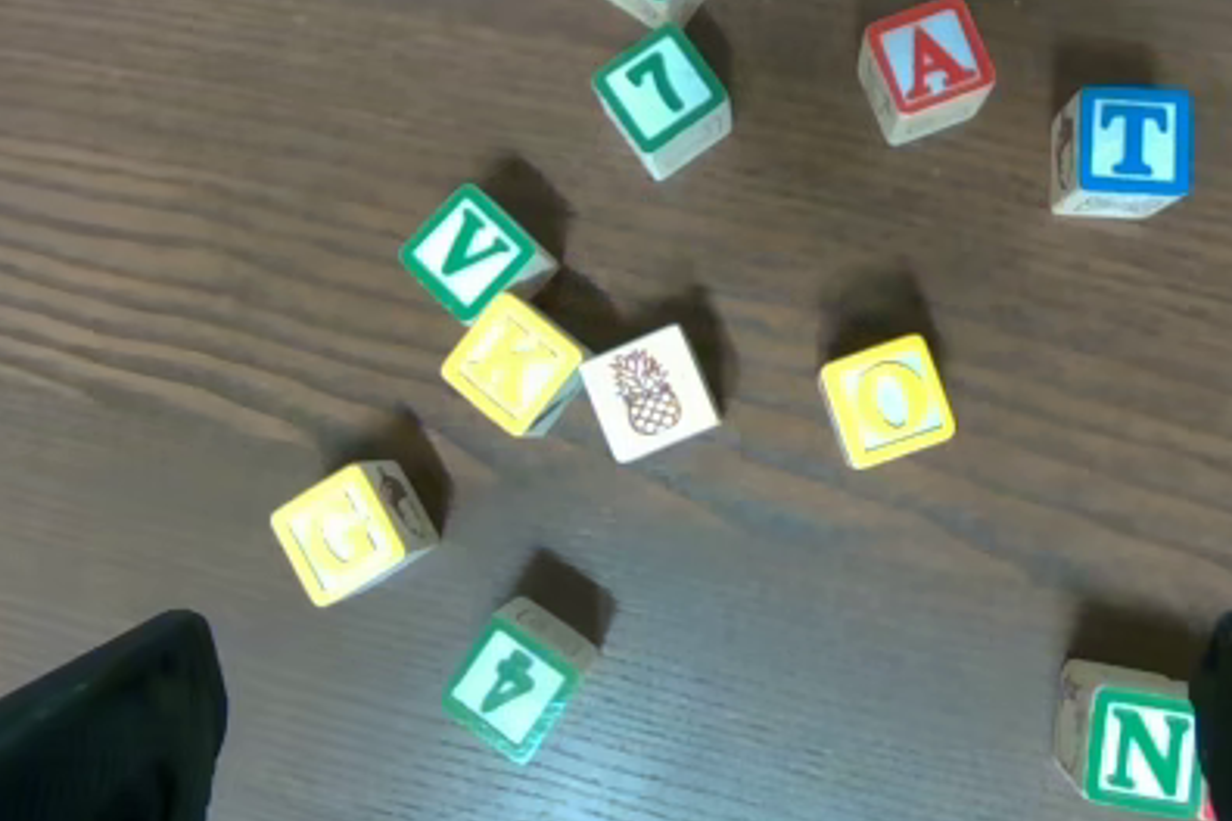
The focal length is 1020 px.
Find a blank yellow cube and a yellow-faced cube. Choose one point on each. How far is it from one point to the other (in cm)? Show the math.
Blank yellow cube: at (356, 530), depth: about 28.0 cm
Yellow-faced cube: at (882, 387), depth: about 27.5 cm
Offset in the image plane: about 15.0 cm
Depth offset = 28.0 - 27.5 = 0.5 cm
Distance = sqrt(offset in the image plane^2 + depth offset^2) = sqrt(15.0^2 + 0.5^2) = 15.0 cm
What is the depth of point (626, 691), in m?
0.299
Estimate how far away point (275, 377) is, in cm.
31.9
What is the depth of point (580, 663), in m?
0.285
